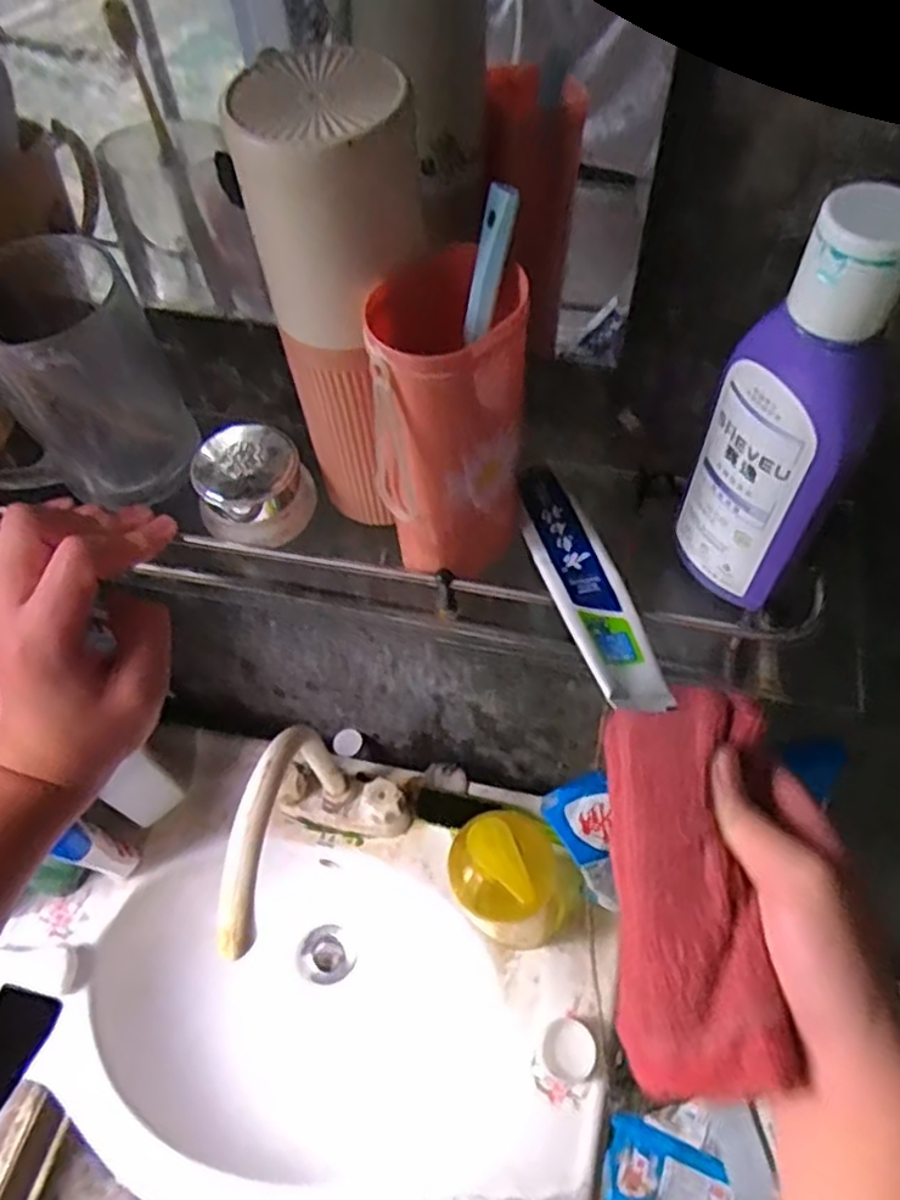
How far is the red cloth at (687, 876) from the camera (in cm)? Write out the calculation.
Opposite edges: (679, 687), (731, 1103)
True size ≈ 18.3 cm
Size in the image = √((731 - 679)² + (1103 - 687)²) = 419 px
Focal length ≈ 790 px
Distance = focal length · true size / size in the image = 790 · 18.3 / 419 = 34.5 cm
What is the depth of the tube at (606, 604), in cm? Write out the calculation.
Opposite edges: (526, 470), (651, 713)
True size ≈ 12.5 cm
Size in the image = √((651 - 526)² + (713 - 470)²) = 273 px
Distance = focal length · true size / size in the image = 790 · 12.5 / 273 = 36.2 cm
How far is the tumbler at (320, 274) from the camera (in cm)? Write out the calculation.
Opposite edges: (317, 46), (364, 524)
True size ≈ 19.9 cm
Size in the image = √((364 - 317)² + (524 - 46)²) = 480 px
Distance = focal length · true size / size in the image = 790 · 19.9 / 480 = 32.8 cm
